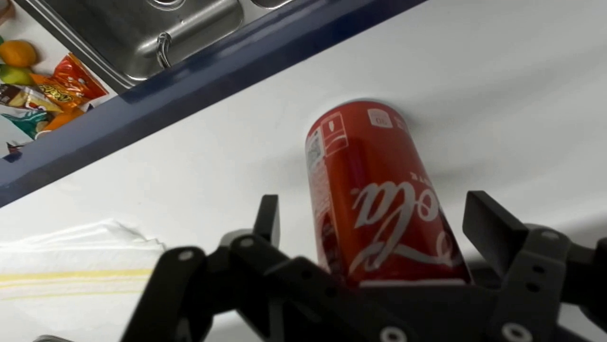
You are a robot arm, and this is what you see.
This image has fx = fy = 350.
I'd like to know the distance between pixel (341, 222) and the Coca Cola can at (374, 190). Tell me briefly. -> 1.8 centimetres or so.
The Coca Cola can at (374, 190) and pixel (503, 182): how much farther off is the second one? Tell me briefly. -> 8.3 centimetres, approximately.
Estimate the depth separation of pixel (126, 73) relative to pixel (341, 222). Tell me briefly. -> 75.3 centimetres more distance.
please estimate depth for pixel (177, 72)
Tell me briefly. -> Looks like 21.7 centimetres.
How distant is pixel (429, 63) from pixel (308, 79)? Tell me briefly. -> ~5.7 centimetres
